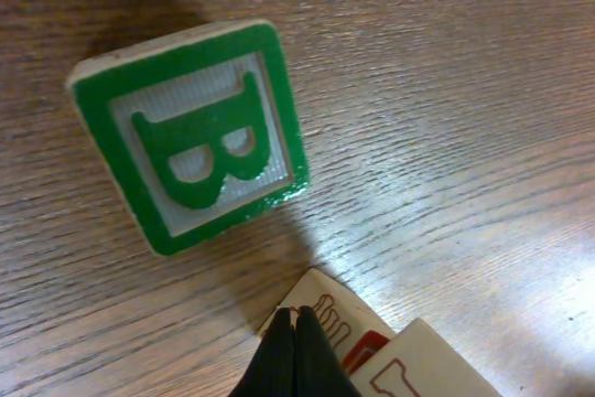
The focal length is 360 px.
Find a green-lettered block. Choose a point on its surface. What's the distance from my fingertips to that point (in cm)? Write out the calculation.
Where the fingertips would meet: at (295, 326), depth: about 9.5 cm
Green-lettered block: at (183, 97), depth: about 5.0 cm
Forward = object depth - fingertip depth = 5.0 - 9.5 = -4.5 cm
Right of the fingertips: about -1.5 cm
Down from the fingertips: about -4.8 cm
Total distance = sqrt(forward^2 + right^2 + down^2) = sqrt((-4.5)^2 + (-1.5)^2 + (-4.8)^2) = 6.7 cm
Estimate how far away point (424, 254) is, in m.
0.141
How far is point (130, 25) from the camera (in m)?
0.069
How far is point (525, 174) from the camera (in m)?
0.153
